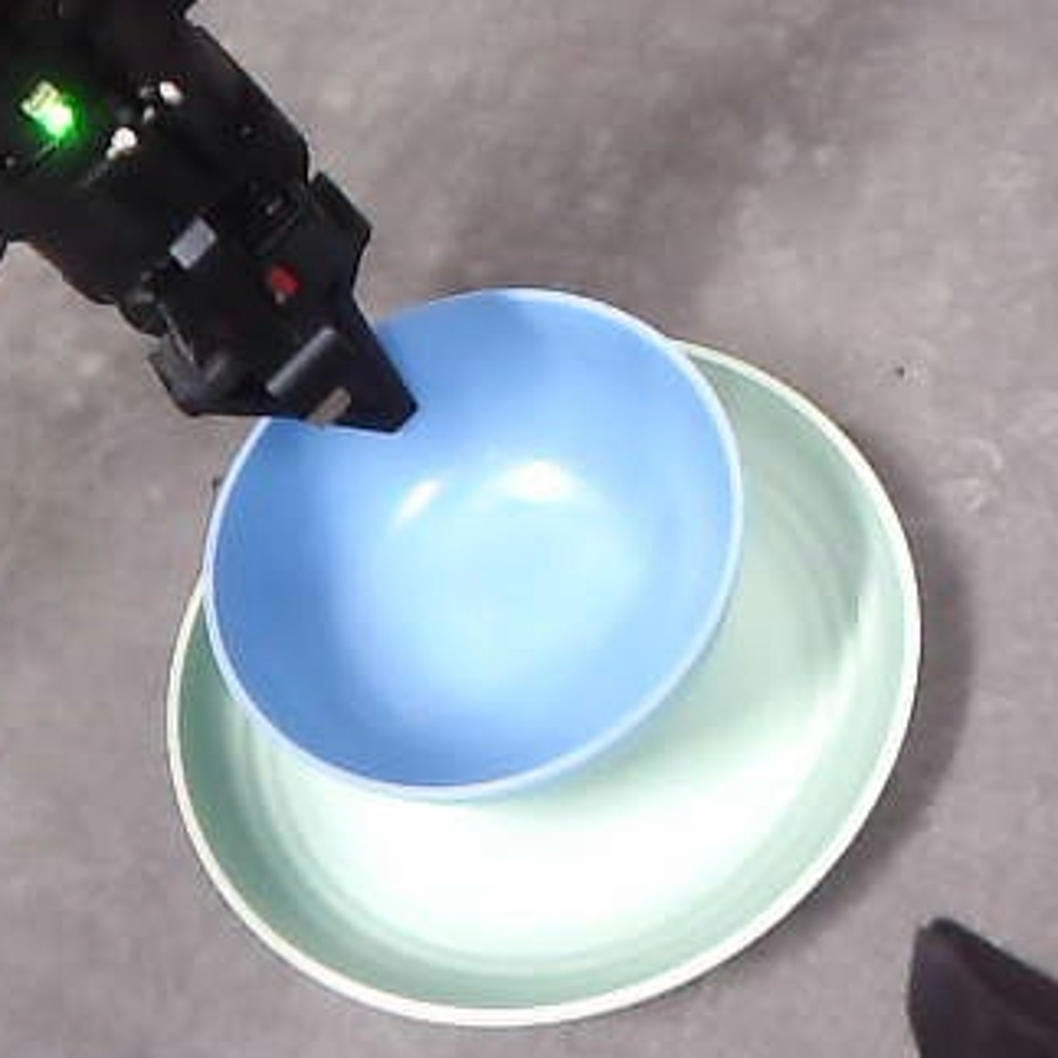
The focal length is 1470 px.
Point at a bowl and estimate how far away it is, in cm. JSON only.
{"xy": [476, 538], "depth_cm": 41.4}
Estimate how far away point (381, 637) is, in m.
0.407
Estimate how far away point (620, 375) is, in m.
0.377
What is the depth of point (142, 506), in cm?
48.0
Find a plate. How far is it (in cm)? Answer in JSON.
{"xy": [804, 738], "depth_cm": 37.3}
